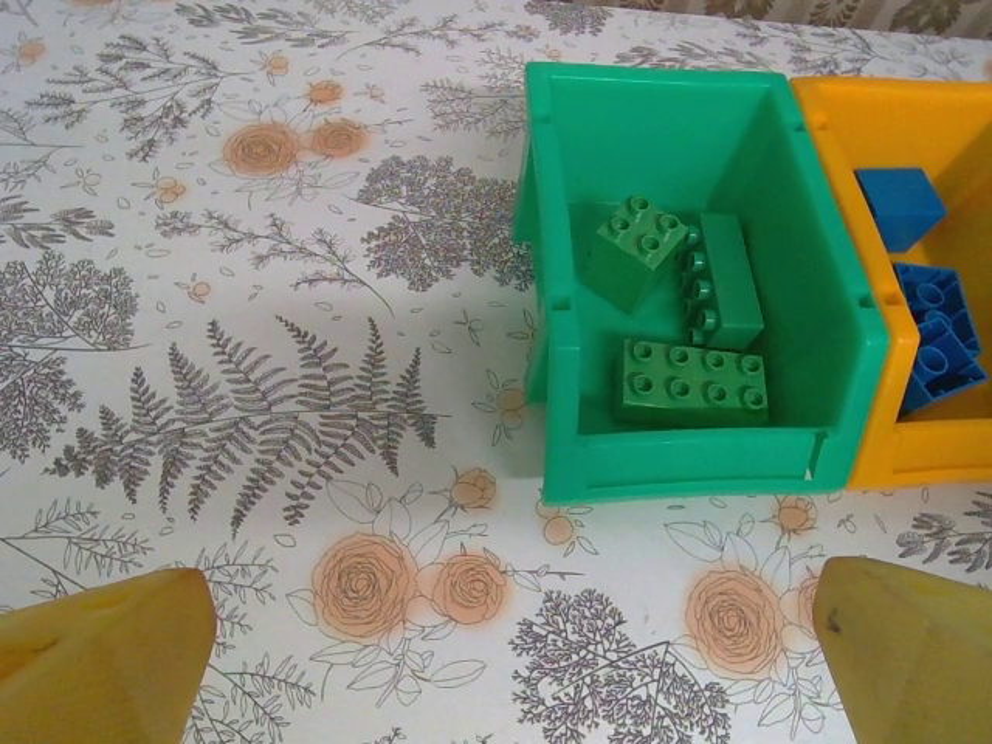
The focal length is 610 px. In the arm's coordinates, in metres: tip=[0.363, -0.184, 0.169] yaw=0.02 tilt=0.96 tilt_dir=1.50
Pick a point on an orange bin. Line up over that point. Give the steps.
Orange bin: pixel (865, 123)
Where the gripper would land: (464, 659)
Error right in the picture ≈ 0.185 m
Error up in the picture ≈ 0.228 m
Picture right, in the arm's axes = (cos(yaw), sin(yaw)) = (cos(0.02), sin(0.02)) = (1.000, 0.020)
Picture up, in the arm's axes = (-sin(yaw), cos(yaw)) = (-0.020, 1.000)
Move = error right × picture right + error up × picture up = 0.185 × (1.000, 0.020) + 0.228 × (-0.020, 1.000) = (0.180, 0.232) m
New position = tip + move = (0.363, -0.184) + (0.180, 0.232) = (0.543, 0.048) m
Length of the move = √(0.180² + 0.232²) = 0.294 m
Lined up to begin with (within 0.02 m)? 0.294 ≥ 0.02, so no
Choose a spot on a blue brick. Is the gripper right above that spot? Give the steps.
Blue brick: pixel (946, 371)
Where the gripper would land: (464, 659)
Error right in the picture ≈ 0.202 m
Error up in the picture ≈ 0.108 m
Picture right, in the arm's axes = (cos(yaw), sin(yaw)) = (cos(0.02), sin(0.02)) = (1.000, 0.020)
Picture up, in the arm's axes = (-sin(yaw), cos(yaw)) = (-0.020, 1.000)
Move = error right × picture right + error up × picture up = 0.202 × (1.000, 0.020) + 0.108 × (-0.020, 1.000) = (0.200, 0.112) m
New position = tip + move = (0.363, -0.184) + (0.200, 0.112) = (0.563, -0.072) m
Length of the move = √(0.200² + 0.112²) = 0.229 m
Lined up (within 0.02 m)? 0.229 ≥ 0.02, so no
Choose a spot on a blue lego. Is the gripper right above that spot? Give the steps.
Blue lego: pixel (904, 202)
Where the gripper would land: (464, 659)
Error right in the picture ≈ 0.216 m
Error up in the picture ≈ 0.206 m
Picture right, in the arm's axes = (cos(yaw), sin(yaw)) = (cos(0.02), sin(0.02)) = (1.000, 0.020)
Picture up, in the arm's axes = (-sin(yaw), cos(yaw)) = (-0.020, 1.000)
Move = error right × picture right + error up × picture up = 0.216 × (1.000, 0.020) + 0.206 × (-0.020, 1.000) = (0.212, 0.210) m
New position = tip + move = (0.363, -0.184) + (0.212, 0.210) = (0.575, 0.026) m
Length of the move = √(0.212² + 0.210²) = 0.298 m
Lined up (within 0.02 m)? 0.298 ≥ 0.02, so no
